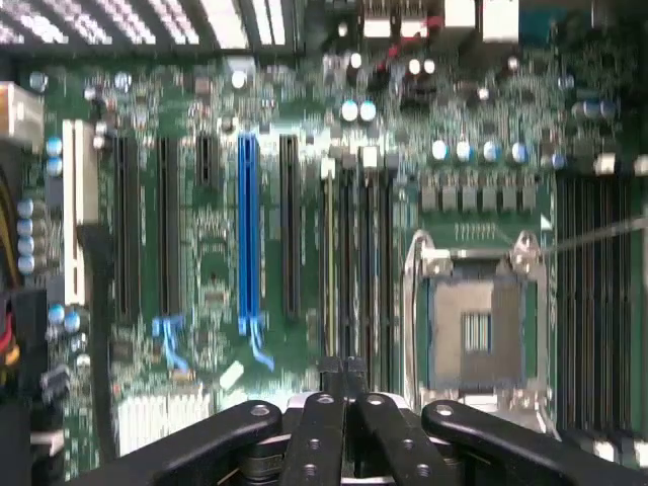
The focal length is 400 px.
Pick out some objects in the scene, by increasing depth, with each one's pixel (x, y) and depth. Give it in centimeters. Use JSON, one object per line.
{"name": "white expansion slot", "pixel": [80, 188], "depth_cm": 18.7}
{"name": "blue expansion slot", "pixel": [250, 323], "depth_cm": 19.2}
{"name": "silver cylindrical capacitor", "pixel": [27, 264], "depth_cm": 19.2}
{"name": "silver cylindrical capacitor", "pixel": [26, 245], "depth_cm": 19.2}
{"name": "silver cylindrical capacitor", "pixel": [27, 208], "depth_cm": 19.2}
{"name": "silver cylindrical capacitor", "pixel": [72, 324], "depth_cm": 19.3}
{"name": "silver cylindrical capacitor", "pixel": [56, 313], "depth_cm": 19.3}
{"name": "silver cylindrical capacitor", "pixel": [34, 228], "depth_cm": 19.4}
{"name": "white finned heatsink", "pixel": [143, 420], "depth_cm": 19.5}
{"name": "black expansion slot", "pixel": [166, 148], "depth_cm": 19.7}
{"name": "black expansion slot", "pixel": [207, 146], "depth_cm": 19.7}
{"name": "black expansion slot", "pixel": [127, 216], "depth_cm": 19.8}
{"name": "black expansion slot", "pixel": [289, 152], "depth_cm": 19.9}
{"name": "black memory slot", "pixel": [369, 184], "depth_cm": 20.2}
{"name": "black memory slot", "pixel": [345, 221], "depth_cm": 20.3}
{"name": "green computer motherboard", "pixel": [223, 228], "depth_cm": 20.3}
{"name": "black memory slot", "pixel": [324, 243], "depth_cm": 20.3}
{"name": "black memory slot", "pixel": [386, 275], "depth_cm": 20.4}

